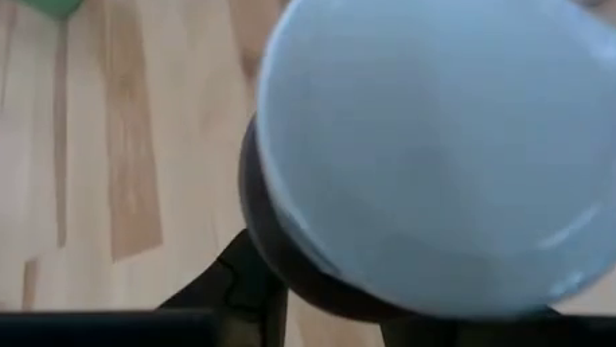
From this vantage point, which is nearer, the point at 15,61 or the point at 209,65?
the point at 209,65

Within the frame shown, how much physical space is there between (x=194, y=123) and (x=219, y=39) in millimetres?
77

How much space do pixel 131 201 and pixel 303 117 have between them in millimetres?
317

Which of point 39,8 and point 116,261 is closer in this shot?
point 116,261

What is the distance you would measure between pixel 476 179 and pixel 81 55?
0.453 meters

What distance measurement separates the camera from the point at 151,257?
31.4 centimetres

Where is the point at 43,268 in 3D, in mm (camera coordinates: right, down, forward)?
(-212, 76, 344)

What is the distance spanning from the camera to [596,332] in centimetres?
3.7

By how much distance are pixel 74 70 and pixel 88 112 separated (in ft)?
0.193

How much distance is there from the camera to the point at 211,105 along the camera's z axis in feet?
1.119

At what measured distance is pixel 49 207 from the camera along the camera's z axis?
1.192ft

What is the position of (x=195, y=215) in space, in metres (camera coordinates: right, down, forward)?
(-0.081, 0.030, 0.313)

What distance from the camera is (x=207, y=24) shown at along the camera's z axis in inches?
14.62

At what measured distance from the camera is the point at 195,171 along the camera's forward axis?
1.069ft

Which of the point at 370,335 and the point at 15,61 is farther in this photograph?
the point at 15,61

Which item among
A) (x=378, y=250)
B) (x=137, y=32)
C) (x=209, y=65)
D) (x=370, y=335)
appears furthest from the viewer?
(x=137, y=32)

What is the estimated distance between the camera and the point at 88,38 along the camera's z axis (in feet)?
1.379

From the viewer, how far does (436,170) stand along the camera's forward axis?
51 millimetres

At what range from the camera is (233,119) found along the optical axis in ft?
1.081

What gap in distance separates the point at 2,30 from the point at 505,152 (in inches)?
23.28

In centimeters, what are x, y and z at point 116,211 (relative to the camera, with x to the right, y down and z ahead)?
(-15.1, 3.0, 33.9)

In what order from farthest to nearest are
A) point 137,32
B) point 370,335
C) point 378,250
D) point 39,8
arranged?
point 39,8
point 137,32
point 370,335
point 378,250

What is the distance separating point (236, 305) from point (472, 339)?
31mm
